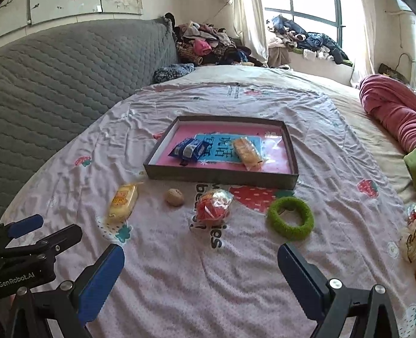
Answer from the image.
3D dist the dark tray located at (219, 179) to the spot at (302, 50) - 2.82 m
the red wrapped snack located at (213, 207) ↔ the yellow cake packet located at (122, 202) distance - 0.17 m
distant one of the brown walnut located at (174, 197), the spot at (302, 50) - the spot at (302, 50)
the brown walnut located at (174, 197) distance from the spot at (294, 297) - 0.25 m
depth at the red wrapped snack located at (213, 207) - 0.24 m
